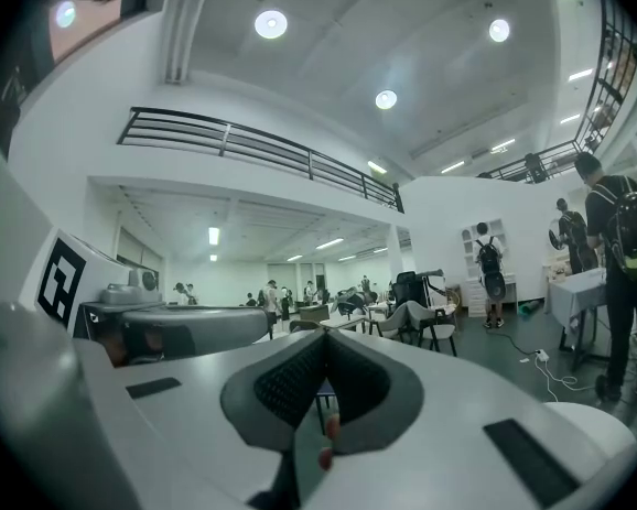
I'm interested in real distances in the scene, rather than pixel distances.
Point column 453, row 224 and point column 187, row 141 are 18.8 feet apart.
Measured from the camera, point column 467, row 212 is 10.1 feet away.
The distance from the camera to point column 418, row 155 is 19.3 feet.
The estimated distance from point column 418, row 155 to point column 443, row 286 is 20.3 feet.
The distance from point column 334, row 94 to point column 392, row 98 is 5.2 feet.
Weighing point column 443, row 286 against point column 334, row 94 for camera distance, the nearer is point column 443, row 286.
